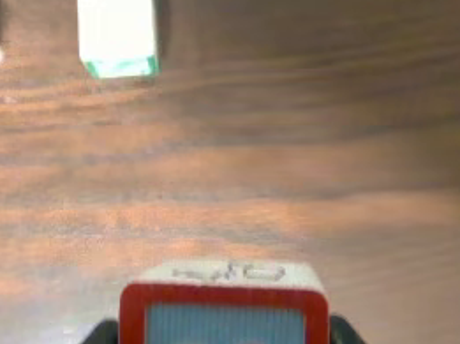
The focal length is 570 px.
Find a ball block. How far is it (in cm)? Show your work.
Pixel: (118, 53)
Edge pixels: (80, 31), (156, 28)
Apparent span = √((156 - 80)² + (31 - 28)²) = 76 px
Real span ≈ 3.1 cm
Depth = focal length × real span / apparent span = 570 × 3.1 / 76 = 23.2 cm
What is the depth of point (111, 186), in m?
0.26
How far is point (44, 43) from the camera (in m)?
0.26
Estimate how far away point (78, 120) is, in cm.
26.0
